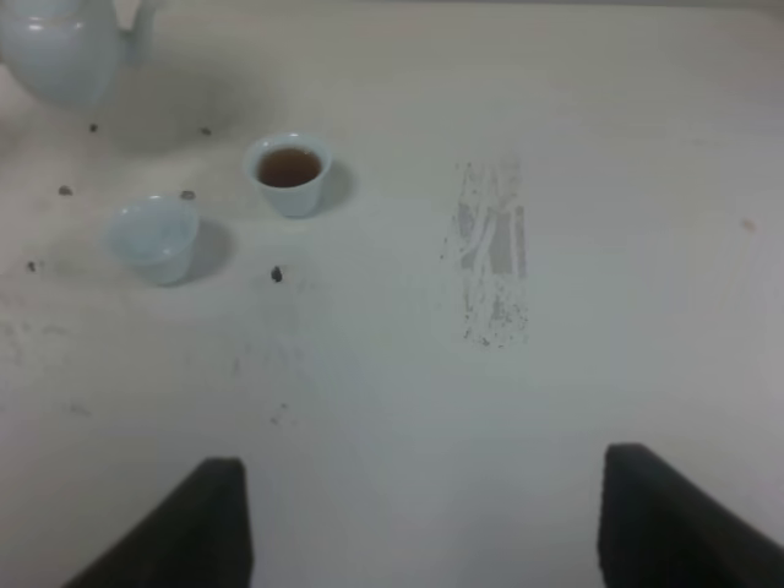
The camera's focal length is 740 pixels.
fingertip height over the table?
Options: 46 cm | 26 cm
26 cm
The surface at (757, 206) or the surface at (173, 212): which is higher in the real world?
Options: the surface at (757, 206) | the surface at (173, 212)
the surface at (173, 212)
